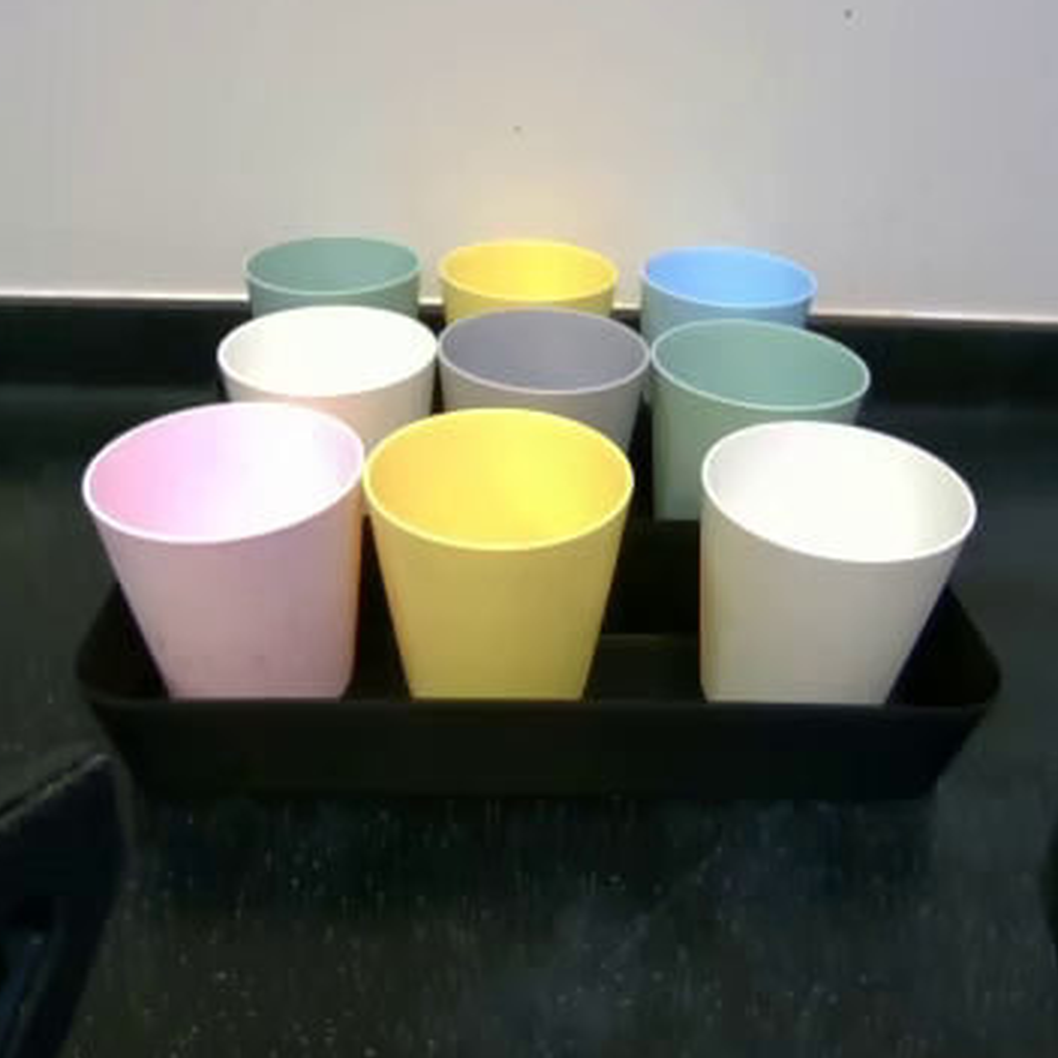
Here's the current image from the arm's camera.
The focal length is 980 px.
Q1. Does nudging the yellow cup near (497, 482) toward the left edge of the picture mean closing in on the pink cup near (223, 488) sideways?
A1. Yes.

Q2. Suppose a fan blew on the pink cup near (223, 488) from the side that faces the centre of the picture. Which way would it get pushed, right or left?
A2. Left.

